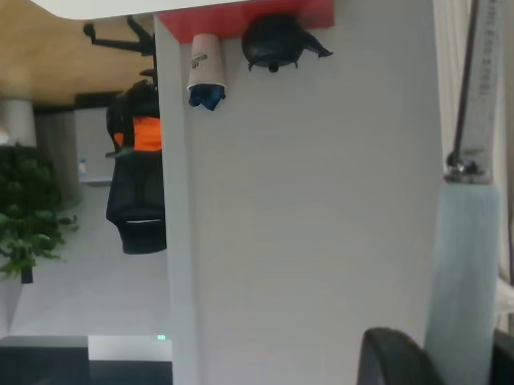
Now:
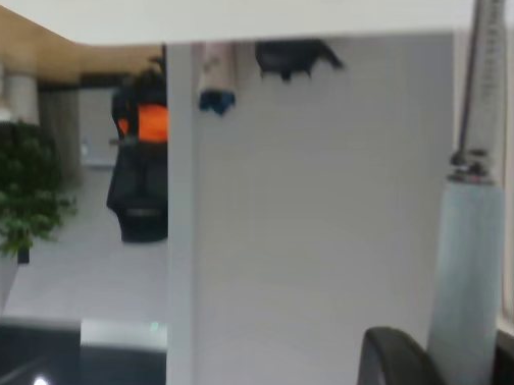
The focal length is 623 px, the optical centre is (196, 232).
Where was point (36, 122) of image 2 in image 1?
[33, 144]
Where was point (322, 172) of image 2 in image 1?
[314, 160]
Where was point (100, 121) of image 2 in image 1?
[96, 138]
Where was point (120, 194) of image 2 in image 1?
[119, 206]
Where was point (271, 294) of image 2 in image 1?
[272, 284]
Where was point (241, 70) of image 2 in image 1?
[229, 66]
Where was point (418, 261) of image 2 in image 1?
[414, 240]
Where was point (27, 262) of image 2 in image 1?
[30, 281]
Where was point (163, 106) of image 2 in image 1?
[157, 117]
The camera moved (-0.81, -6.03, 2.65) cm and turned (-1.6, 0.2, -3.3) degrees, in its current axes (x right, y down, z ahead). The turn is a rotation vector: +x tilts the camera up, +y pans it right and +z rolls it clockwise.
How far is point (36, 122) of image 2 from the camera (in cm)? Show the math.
In image 1: (33, 144)
Lens distortion: small
Without the rotation = (33, 144) rotated by (1.6, -0.2, 3.3) degrees = (36, 117)
Disparity in y = 117 − 122 = -5 px, too small to triangulate
Depth ≈ 515.8 cm
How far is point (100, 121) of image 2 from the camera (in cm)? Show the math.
In image 1: (96, 138)
Lens distortion: small
Without the rotation = (96, 138) rotated by (1.6, -0.2, 3.3) degrees = (99, 114)
Disparity in y = 114 − 121 = -7 px, too small to triangulate
Depth ≈ 507.3 cm
